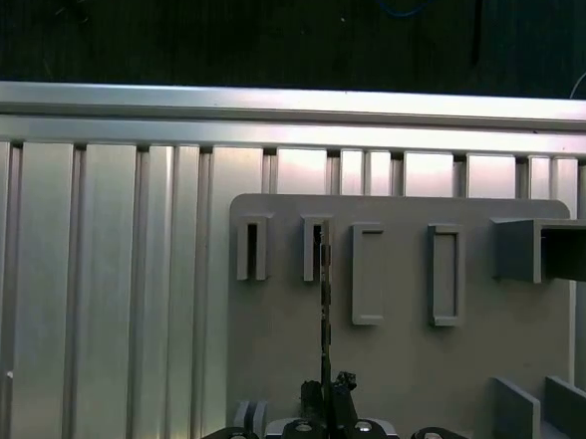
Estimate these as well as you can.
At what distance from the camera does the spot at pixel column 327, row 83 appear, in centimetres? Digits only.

108.5

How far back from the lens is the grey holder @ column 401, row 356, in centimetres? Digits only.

23.4

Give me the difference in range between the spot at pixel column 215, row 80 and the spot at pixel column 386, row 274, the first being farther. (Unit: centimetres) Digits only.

85.0

